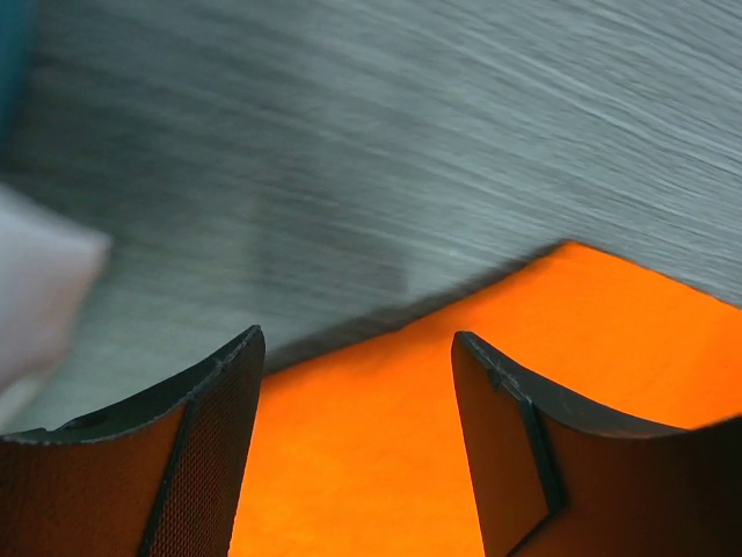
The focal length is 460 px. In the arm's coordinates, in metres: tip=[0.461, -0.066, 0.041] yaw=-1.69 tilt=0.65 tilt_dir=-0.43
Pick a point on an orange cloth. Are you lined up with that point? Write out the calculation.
Orange cloth: pixel (359, 472)
Spot straight below the gripper: (347, 313)
Offset right in the picture ≈ 0.005 m
Offset up in the picture ≈ -0.072 m
Picture right, in the arm's axes = (cos(yaw), sin(yaw)) = (cos(-1.69), sin(-1.69)) = (-0.119, -0.993)
Picture up, in the arm's axes = (-sin(yaw), cos(yaw)) = (0.993, -0.119)
Move = offset right * picture right + offset up * picture up = 0.005 * (-0.119, -0.993) + (-0.072) * (0.993, -0.119) = (-0.072, 0.004) m
Goal = tip + move = (0.461, -0.066) + (-0.072, 0.004) = (0.389, -0.062) m
Distance to move = sqrt((-0.072)^2 + 0.004^2) = 0.072 m
Lined up (within 0.02 m)? 0.072 >= 0.02, so no
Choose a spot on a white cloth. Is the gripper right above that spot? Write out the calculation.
White cloth: pixel (52, 258)
Spot straight below the gripper: (347, 313)
Offset right in the picture ≈ -0.095 m
Offset up in the picture ≈ 0.026 m
Picture right, in the arm's axes = (cos(yaw), sin(yaw)) = (cos(-1.69), sin(-1.69)) = (-0.119, -0.993)
Picture up, in the arm's axes = (-sin(yaw), cos(yaw)) = (0.993, -0.119)
Move = offset right * picture right + offset up * picture up = -0.095 * (-0.119, -0.993) + 0.026 * (0.993, -0.119) = (0.037, 0.091) m
Goal = tip + move = (0.461, -0.066) + (0.037, 0.091) = (0.498, 0.025) m
Distance to move = sqrt(0.037^2 + 0.091^2) = 0.098 m
Lined up (within 0.02 m)? 0.098 >= 0.02, so no
